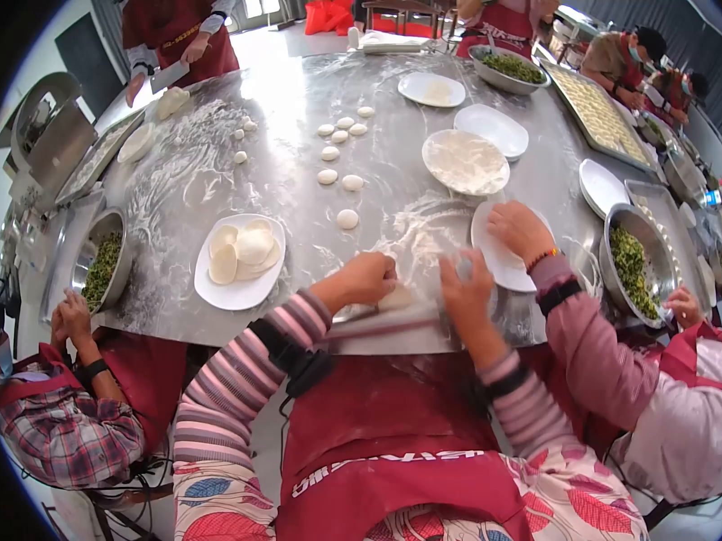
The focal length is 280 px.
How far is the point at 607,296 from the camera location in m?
0.419

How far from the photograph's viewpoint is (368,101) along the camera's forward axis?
644mm

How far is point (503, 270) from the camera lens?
428mm

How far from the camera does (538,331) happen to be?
405 mm

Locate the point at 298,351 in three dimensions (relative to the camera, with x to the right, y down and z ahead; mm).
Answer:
(-75, 96, 313)

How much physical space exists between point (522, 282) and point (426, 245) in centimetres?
18.3

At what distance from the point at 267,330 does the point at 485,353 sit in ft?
0.895

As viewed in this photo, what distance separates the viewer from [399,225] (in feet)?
1.590

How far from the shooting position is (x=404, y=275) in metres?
0.449

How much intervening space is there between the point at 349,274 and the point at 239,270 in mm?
235

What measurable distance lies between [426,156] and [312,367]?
0.413 meters

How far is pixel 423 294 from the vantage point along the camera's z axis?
0.429 metres

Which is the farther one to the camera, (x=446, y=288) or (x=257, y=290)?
(x=257, y=290)

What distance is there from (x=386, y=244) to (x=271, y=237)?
20.3 centimetres

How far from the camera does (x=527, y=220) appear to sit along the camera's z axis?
37.3cm

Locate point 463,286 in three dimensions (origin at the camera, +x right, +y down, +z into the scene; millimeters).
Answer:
(126, 20, 325)

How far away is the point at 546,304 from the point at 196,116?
106.3 centimetres

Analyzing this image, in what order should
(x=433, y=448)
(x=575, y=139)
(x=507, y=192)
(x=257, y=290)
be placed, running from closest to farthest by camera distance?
1. (x=433, y=448)
2. (x=257, y=290)
3. (x=507, y=192)
4. (x=575, y=139)

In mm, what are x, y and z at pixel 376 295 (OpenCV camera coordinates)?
(20, 32, 355)

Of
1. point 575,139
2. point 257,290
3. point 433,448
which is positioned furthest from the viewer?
point 575,139

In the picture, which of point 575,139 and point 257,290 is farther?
point 575,139

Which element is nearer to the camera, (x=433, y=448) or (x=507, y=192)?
(x=433, y=448)

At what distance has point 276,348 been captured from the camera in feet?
0.921
